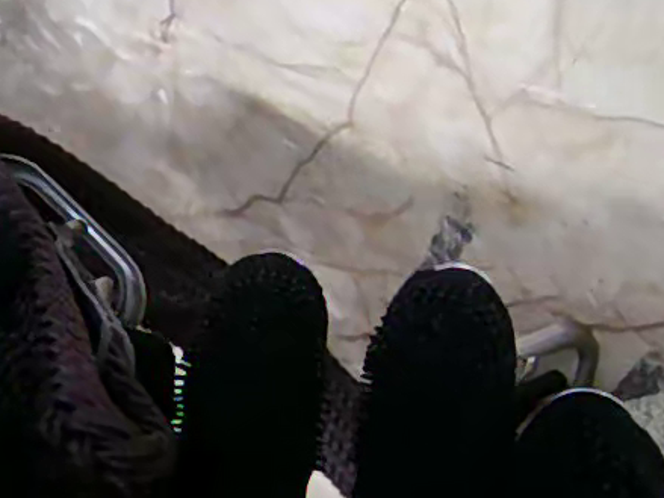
The photo places the spot at pixel (x=263, y=229) at a depth of 11 in.
The photo places the spot at pixel (x=210, y=126) at a depth of 10 in.
The photo places the spot at pixel (x=177, y=158) at a depth of 12 in.
The photo places the spot at pixel (x=292, y=109) at a depth of 9 in.
